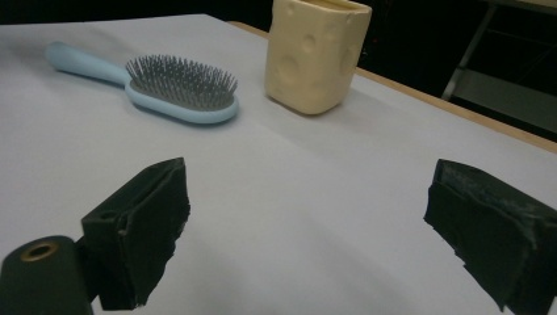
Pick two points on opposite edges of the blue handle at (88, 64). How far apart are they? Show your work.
Actual size ≈ 2.3 cm
Opposite edges: (84, 75), (91, 56)
Apparent size = √((91 − 84)² + (75 − 56)²) = 20 px
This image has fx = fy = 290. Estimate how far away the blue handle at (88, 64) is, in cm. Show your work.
Distance = focal length × actual size ÷ apparent size = 290 × 2.3 ÷ 20 = 33.4 cm
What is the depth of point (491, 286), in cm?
6.8
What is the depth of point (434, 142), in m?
0.314
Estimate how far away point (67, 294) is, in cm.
4.8
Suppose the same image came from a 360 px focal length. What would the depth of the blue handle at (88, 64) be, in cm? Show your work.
Distance = focal length × actual size ÷ apparent size = 360 × 2.3 ÷ 20 = 41.4 cm
